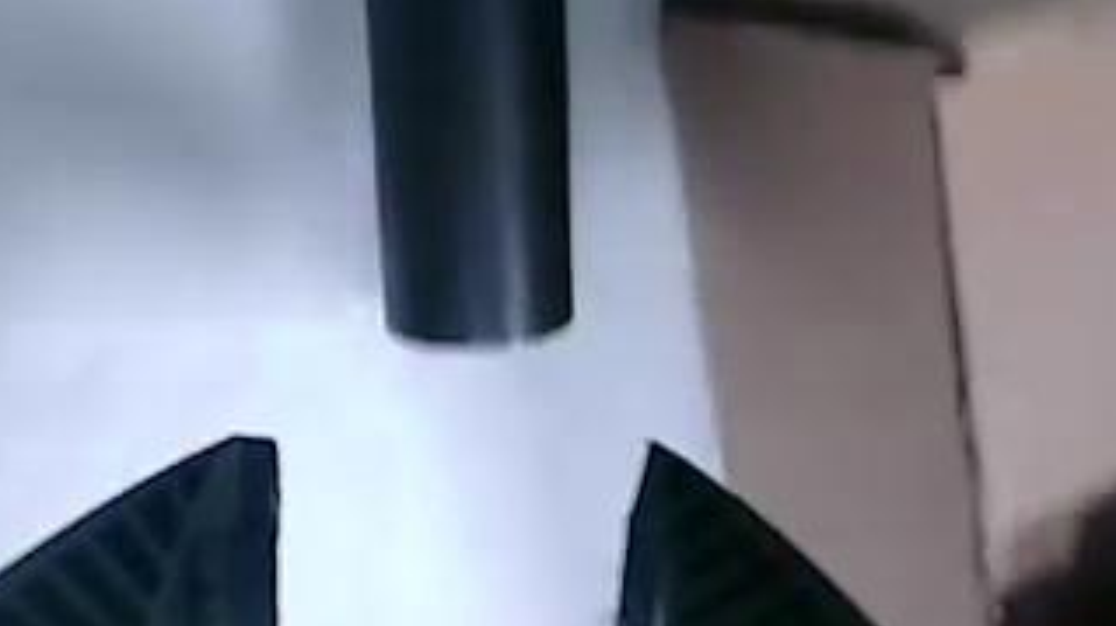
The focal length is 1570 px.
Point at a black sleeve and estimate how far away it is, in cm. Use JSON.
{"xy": [474, 138], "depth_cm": 13.5}
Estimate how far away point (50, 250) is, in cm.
14.6
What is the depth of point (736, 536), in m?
0.119
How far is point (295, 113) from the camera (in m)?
0.147
